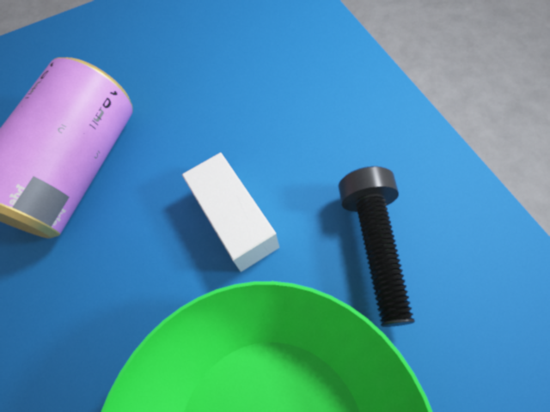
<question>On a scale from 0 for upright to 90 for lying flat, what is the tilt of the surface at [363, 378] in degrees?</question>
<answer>About 41°.</answer>
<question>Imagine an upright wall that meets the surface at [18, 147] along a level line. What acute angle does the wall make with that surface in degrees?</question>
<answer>About 74°.</answer>
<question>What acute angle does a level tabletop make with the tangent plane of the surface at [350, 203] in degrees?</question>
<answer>About 90°.</answer>
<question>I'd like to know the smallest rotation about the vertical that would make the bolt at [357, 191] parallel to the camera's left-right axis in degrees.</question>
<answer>About 85°.</answer>
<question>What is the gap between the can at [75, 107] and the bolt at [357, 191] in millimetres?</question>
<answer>About 175 millimetres.</answer>
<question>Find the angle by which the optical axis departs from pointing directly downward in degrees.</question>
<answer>About 26°.</answer>
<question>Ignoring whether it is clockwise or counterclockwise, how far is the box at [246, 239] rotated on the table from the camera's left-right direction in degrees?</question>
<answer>About 58°.</answer>
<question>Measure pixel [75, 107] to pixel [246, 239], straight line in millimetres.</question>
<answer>About 152 millimetres.</answer>
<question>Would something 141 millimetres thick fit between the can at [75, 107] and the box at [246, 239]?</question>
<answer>No.</answer>
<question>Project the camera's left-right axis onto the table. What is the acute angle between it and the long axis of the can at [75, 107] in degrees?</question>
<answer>About 72°.</answer>
